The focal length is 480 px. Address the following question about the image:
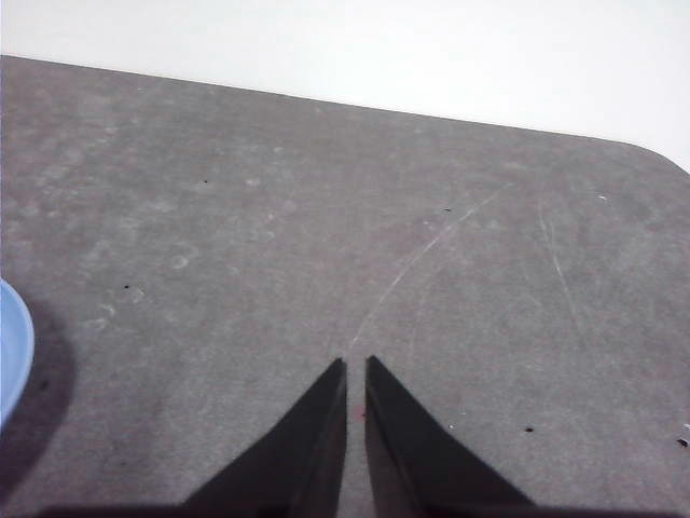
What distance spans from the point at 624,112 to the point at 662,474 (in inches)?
23.40

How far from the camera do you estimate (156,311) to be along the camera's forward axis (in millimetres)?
294

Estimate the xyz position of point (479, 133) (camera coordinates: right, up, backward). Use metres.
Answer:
(0.174, 0.172, -0.675)

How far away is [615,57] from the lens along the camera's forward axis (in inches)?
25.76

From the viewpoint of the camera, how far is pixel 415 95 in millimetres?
682

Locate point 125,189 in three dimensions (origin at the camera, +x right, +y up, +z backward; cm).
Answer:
(-18.8, 5.6, -40.3)

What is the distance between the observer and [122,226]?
36.0 centimetres

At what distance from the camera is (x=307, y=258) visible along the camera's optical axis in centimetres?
36.5

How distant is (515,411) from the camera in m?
0.273

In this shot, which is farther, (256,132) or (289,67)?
(289,67)

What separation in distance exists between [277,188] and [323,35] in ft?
0.954

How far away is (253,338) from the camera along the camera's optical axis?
0.946 feet

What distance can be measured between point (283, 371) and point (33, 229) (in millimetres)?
213

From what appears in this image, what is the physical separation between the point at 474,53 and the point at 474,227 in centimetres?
32.2

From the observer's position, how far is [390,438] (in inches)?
3.30

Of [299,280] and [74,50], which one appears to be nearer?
[299,280]

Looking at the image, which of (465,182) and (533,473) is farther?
(465,182)
